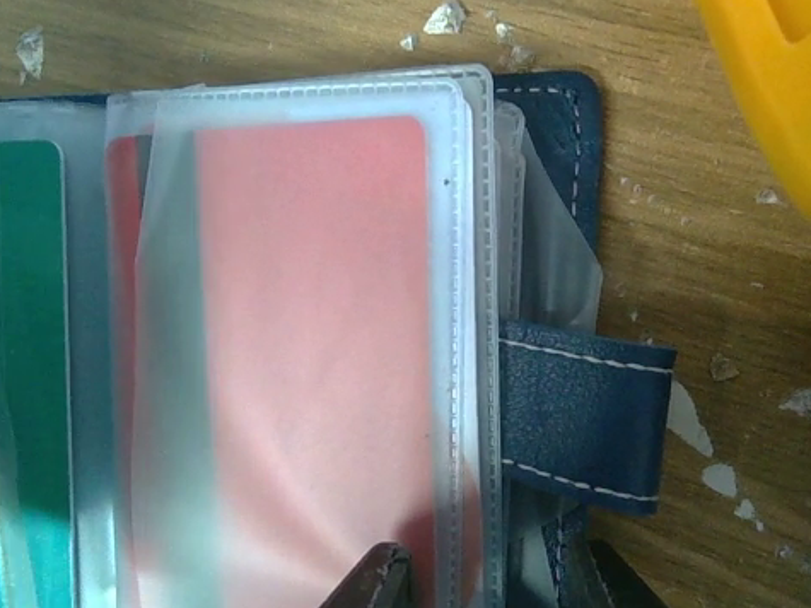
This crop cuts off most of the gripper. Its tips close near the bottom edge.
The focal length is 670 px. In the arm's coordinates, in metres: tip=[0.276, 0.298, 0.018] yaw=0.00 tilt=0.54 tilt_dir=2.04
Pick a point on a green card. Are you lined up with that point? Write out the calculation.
Green card: pixel (17, 173)
Where the gripper would land: (492, 580)
Offset right in the image ~ -0.073 m
Offset up in the image ~ 0.062 m
Image right, in the arm's axes = (cos(yaw), sin(yaw)) = (cos(0.00), sin(0.00)) = (1.000, 0.000)
Image up, in the arm's axes = (-sin(yaw), cos(yaw)) = (0.000, 1.000)
Move = offset right * image right + offset up * image up = -0.073 * (1.000, 0.000) + 0.062 * (0.000, 1.000) = (-0.073, 0.062) m
Goal = tip + move = (0.276, 0.298) + (-0.073, 0.062) = (0.203, 0.360) m
Distance to move = sqrt((-0.073)**2 + 0.062**2) = 0.096 m
Lined up (within 0.02 m)? 0.096 >= 0.02, so no
